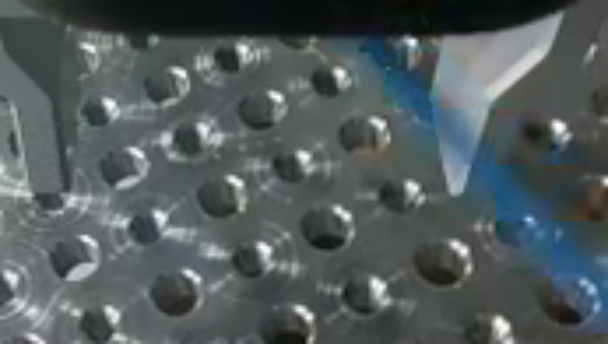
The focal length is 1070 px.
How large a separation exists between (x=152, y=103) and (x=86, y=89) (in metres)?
0.01

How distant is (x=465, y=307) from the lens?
18.1cm

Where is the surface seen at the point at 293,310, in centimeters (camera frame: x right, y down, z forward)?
(-0.2, 2.3, 18.2)

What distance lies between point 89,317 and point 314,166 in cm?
4.9

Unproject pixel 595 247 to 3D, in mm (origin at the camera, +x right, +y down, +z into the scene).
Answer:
(48, 12, 185)

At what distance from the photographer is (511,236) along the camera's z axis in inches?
7.36

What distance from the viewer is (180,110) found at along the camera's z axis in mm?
205

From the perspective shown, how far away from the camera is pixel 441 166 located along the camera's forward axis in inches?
7.67

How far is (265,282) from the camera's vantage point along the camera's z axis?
7.28 inches

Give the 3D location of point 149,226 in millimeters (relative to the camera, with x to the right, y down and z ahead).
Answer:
(-28, 10, 192)

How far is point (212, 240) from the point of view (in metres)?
0.19

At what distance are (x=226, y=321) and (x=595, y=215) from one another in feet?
0.21

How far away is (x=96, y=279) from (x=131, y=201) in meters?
0.02

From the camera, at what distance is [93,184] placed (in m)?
0.20

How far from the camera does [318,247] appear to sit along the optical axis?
19.1 cm

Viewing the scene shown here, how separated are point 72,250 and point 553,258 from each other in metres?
0.08

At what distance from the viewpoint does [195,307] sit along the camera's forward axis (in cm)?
18.4
